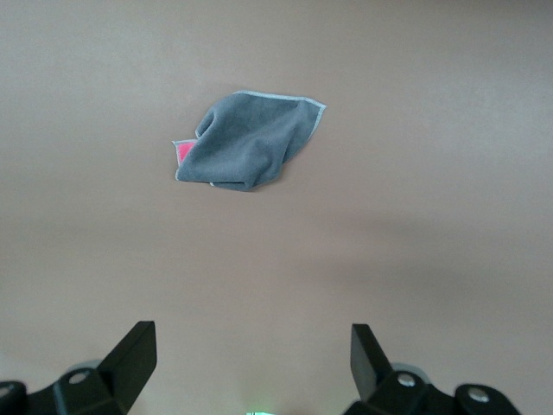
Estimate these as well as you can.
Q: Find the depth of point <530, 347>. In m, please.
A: The depth is 0.624m.
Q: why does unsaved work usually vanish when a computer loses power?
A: It's held in RAM, which loses its contents without power.
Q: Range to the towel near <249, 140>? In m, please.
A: Close to 0.545m.
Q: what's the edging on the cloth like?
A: It has a light blue stitched border along its edges.
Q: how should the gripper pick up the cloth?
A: Pinch a raised fold or a loose corner and lift slowly so it doesn't slip.
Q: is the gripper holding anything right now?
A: No, nothing between the fingers.
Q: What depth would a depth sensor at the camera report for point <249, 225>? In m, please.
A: Depth: 0.590m.
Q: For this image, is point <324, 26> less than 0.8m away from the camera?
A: yes
